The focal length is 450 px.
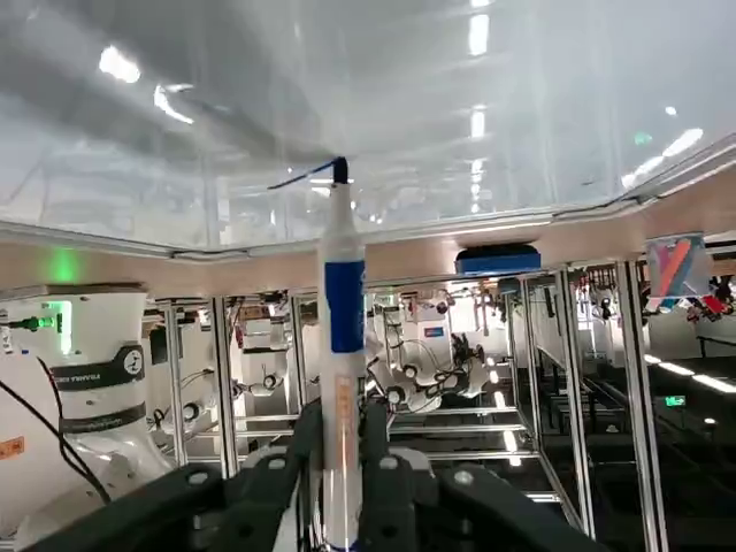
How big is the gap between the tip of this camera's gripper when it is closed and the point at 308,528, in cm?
3.3

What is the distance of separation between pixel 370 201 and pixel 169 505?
5.97 inches

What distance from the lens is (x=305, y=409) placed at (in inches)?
5.62

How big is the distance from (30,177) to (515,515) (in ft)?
0.53

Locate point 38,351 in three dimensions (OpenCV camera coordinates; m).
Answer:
(-0.484, 0.101, 0.646)

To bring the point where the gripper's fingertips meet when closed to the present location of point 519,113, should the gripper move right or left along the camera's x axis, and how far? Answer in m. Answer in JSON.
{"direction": "right", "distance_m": 0.049}

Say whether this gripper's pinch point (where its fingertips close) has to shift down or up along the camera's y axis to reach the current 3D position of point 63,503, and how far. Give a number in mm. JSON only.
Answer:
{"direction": "down", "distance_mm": 252}

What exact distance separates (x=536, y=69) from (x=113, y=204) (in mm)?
159

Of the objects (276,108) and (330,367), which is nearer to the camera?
(276,108)

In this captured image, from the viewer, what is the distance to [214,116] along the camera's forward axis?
4.28 inches

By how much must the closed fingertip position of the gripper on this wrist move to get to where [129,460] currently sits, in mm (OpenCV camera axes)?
(-358, 221, 518)

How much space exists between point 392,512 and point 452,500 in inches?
0.87

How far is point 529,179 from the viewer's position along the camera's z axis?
0.19 m

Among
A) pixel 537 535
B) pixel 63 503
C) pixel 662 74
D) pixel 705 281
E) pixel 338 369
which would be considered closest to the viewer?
pixel 537 535

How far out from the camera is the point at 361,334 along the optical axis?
134 millimetres

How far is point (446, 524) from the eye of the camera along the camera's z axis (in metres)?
0.10

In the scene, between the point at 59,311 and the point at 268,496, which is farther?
the point at 59,311

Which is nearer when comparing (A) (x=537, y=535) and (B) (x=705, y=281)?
(A) (x=537, y=535)

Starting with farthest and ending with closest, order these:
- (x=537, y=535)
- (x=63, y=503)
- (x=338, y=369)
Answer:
(x=63, y=503) → (x=338, y=369) → (x=537, y=535)

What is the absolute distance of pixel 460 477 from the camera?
10.3 cm

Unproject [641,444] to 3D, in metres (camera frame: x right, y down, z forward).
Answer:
(0.667, 0.399, 1.087)

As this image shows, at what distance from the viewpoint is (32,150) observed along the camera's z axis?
0.12 meters

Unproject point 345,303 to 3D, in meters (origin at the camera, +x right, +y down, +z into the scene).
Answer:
(-0.007, 0.006, 0.129)

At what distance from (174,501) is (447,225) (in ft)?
0.75

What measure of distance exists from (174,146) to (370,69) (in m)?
0.07

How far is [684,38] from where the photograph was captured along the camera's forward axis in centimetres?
9.0

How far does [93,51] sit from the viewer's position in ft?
0.26
